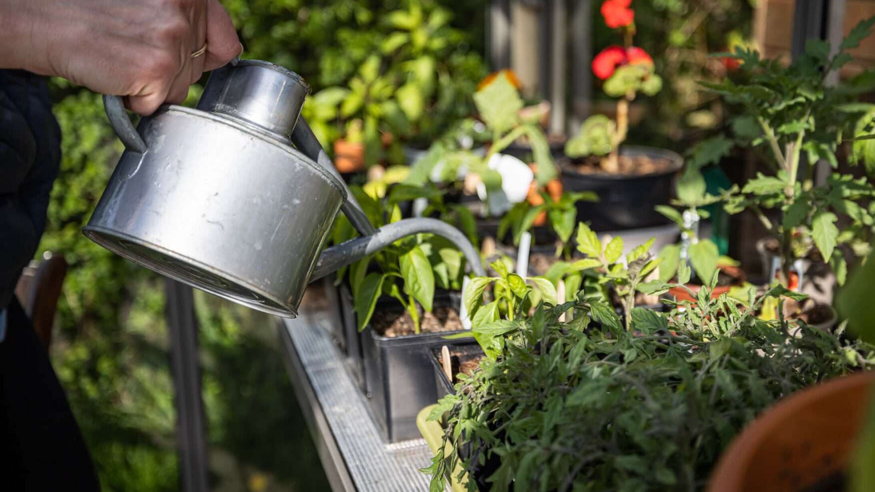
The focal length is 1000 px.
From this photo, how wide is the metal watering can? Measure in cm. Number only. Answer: 14.7
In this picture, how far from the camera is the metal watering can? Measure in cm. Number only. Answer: 61.4
